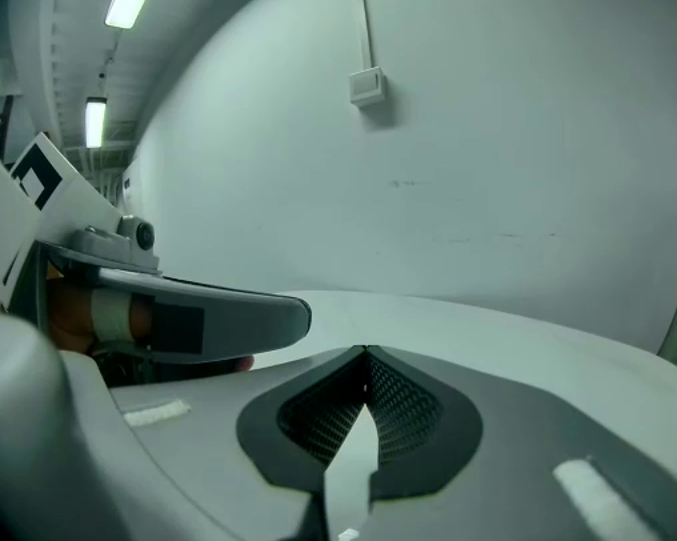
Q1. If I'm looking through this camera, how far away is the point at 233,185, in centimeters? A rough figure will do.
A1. 80cm

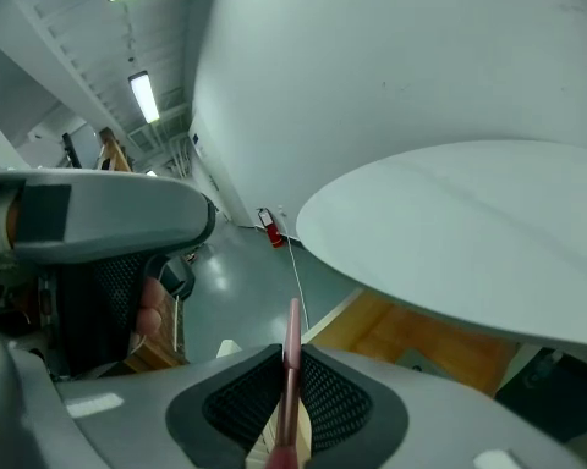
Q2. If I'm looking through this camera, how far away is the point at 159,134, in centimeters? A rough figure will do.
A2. 285cm

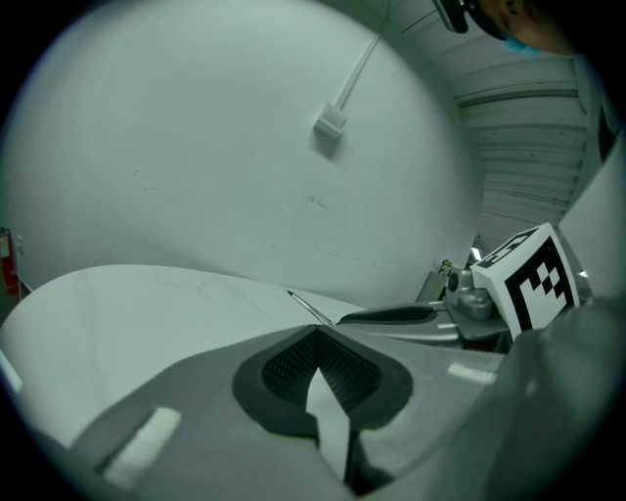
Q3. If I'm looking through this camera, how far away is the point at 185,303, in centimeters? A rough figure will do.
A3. 23cm

